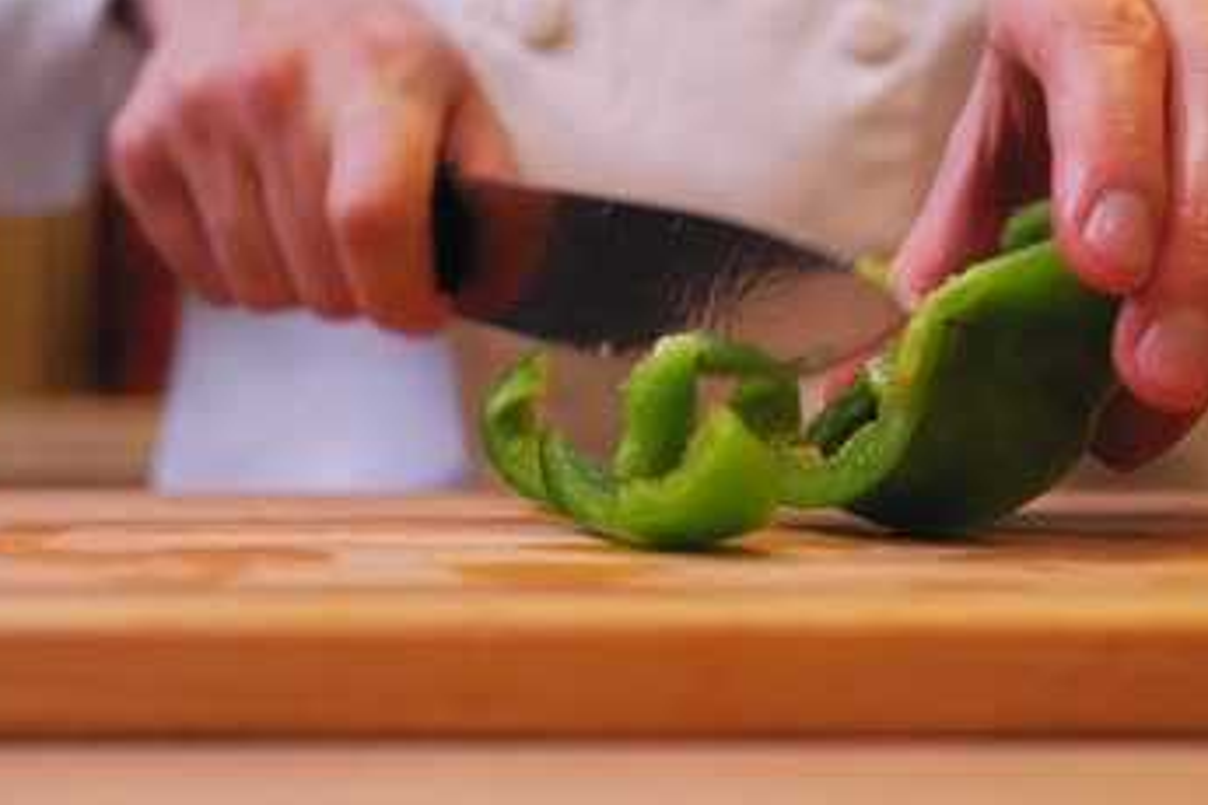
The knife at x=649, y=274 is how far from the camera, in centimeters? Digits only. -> 71.2
